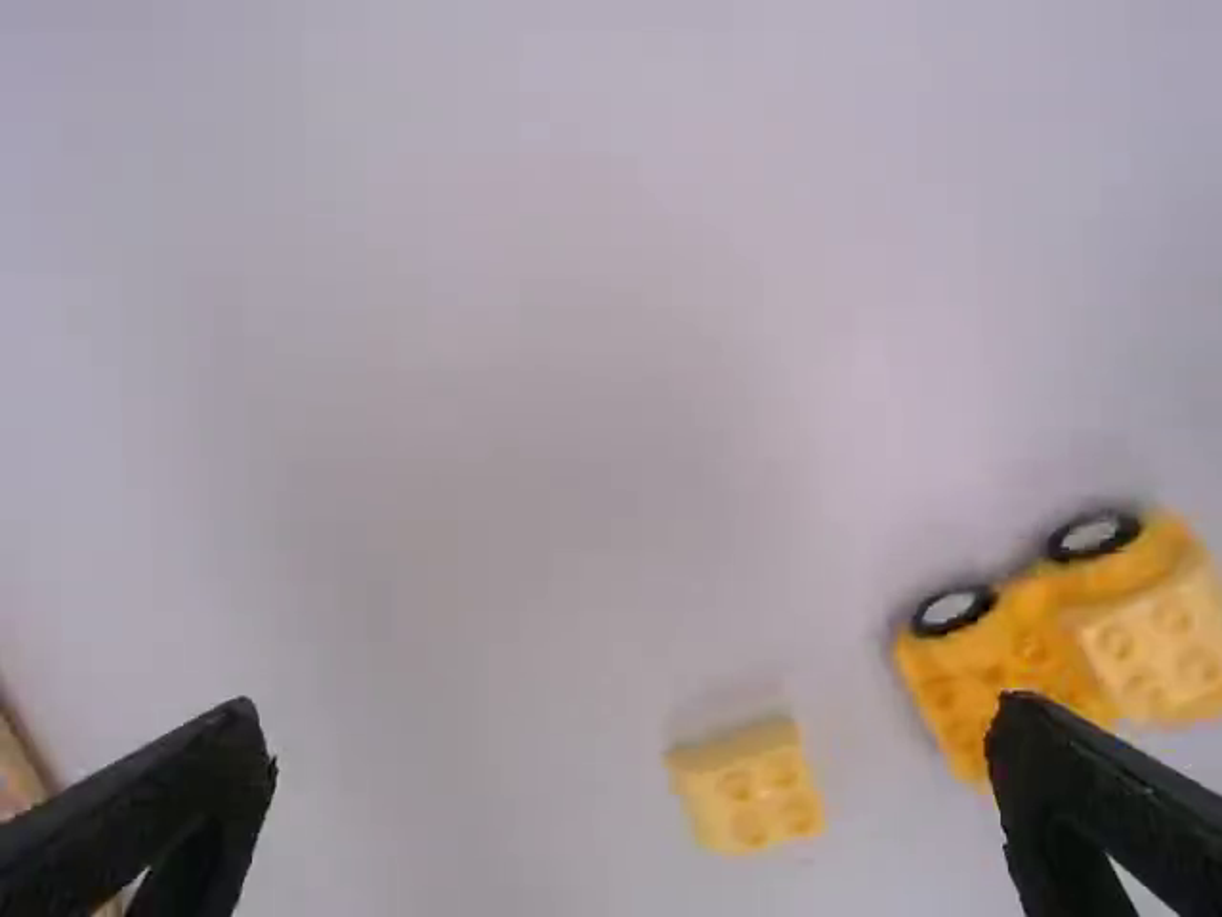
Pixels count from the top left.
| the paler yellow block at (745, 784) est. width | 4 centimetres |
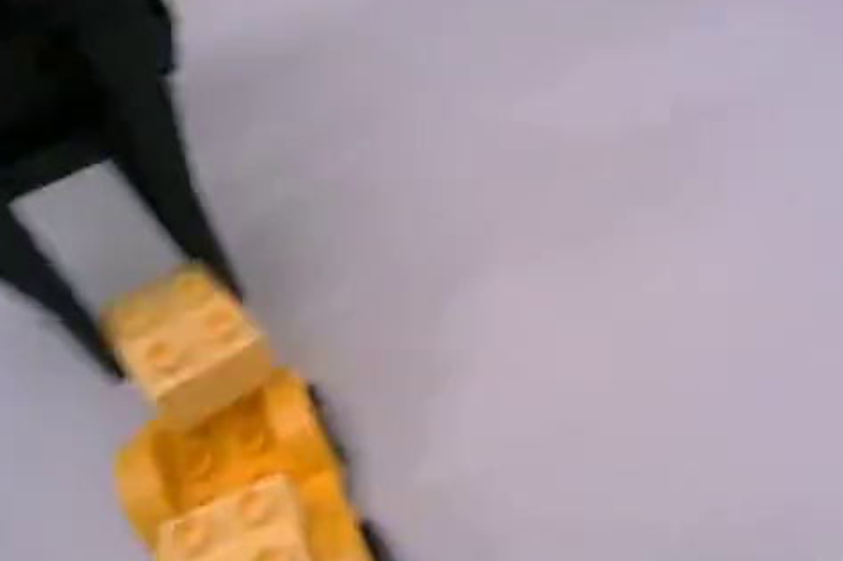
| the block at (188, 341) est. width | 3 centimetres |
